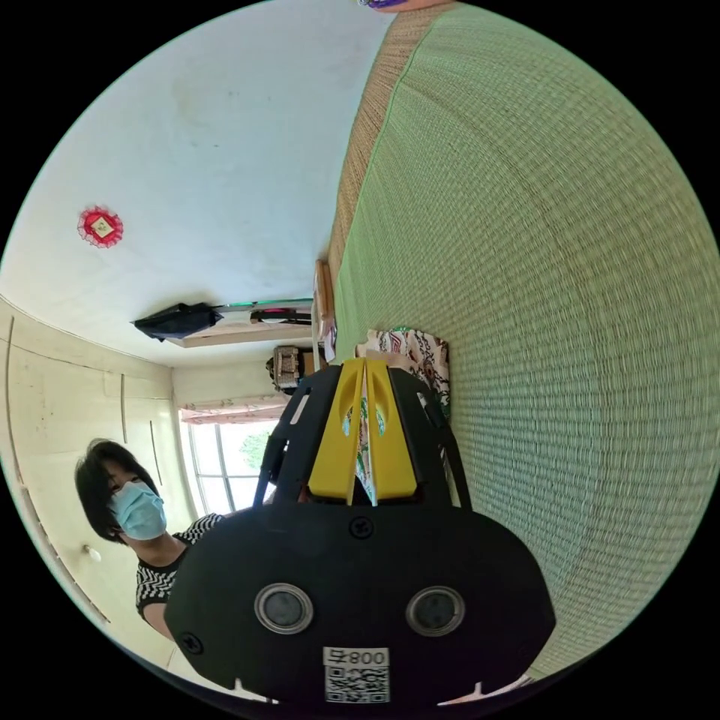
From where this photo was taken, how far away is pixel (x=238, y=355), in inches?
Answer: 124.6 in
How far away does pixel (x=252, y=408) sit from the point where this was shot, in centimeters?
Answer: 345.8 cm
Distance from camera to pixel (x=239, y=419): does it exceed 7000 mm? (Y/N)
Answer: N
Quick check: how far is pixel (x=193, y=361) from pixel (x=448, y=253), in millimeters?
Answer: 4222 mm
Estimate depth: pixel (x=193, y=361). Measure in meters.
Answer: 3.117 m
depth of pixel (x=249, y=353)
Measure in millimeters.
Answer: 3146 mm
